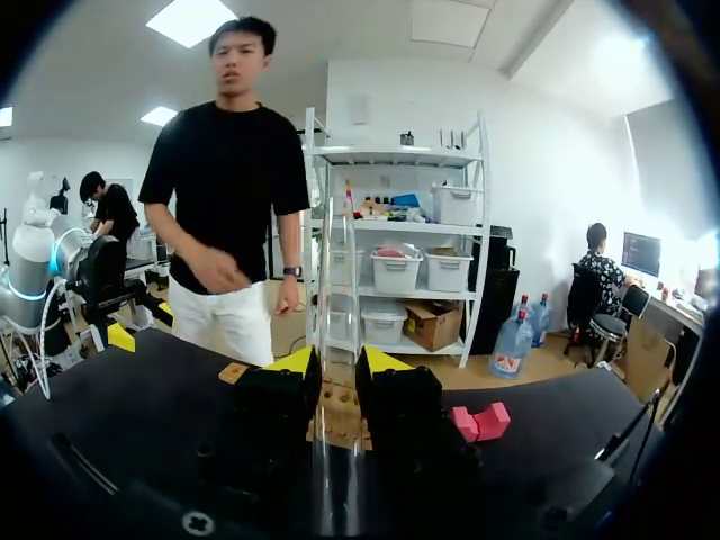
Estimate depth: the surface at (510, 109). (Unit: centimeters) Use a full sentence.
The range from the camera to the surface at (510, 109) is 140.0cm.
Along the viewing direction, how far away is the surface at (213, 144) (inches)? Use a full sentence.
Along the camera's viewing axis, the surface at (213, 144) is 20.3in out.
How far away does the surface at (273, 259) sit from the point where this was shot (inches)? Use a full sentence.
In this image, the depth of the surface at (273, 259) is roughly 144.2in.
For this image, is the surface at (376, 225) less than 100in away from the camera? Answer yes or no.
Yes
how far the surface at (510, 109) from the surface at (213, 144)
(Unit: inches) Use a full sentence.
The surface at (510, 109) and the surface at (213, 144) sit about 89.8in from each other.
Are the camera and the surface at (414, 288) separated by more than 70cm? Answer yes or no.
Yes
